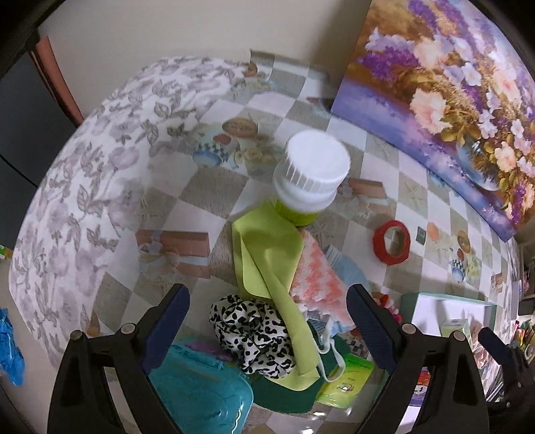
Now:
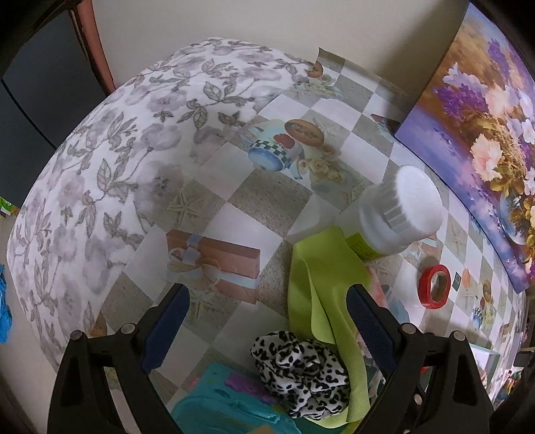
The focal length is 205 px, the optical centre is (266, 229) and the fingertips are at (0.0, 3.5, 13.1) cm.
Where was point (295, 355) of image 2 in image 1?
[239, 312]
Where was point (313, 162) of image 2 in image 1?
[248, 152]
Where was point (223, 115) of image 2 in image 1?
[171, 128]
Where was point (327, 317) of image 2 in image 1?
[261, 275]
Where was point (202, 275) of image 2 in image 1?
[165, 261]
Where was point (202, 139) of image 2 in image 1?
[156, 152]
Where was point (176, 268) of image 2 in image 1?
[145, 259]
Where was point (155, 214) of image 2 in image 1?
[125, 220]
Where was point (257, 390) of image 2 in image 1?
[216, 351]
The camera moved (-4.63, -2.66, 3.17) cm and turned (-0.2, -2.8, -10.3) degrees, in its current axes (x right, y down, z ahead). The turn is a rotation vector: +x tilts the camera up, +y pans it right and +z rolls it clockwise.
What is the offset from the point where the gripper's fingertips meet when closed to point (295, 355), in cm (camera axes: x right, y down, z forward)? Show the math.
In image 1: (239, 312)
Lens distortion: too large to triangulate
Depth by eye ≈ 12.3 cm
Right of the camera ≈ 2.0 cm
Down from the camera ≈ 8.8 cm
From the fingertips = (right, down, depth) − fingertips = (2.0, 8.8, 12.3) − (0.0, 3.5, 13.1) = (2.0, 5.3, -0.8) cm
Is that point where the fingertips would close? no
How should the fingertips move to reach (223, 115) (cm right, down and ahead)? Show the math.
In image 1: (171, 128)
Lens distortion: too large to triangulate
Depth by eye ≈ 23.5 cm
Right of the camera ≈ -5.6 cm
Down from the camera ≈ -15.0 cm
From the fingertips = (right, down, depth) − fingertips = (-5.6, -15.0, 23.5) − (0.0, 3.5, 13.1) = (-5.6, -18.5, 10.4) cm
Is that point where the fingertips would close? no
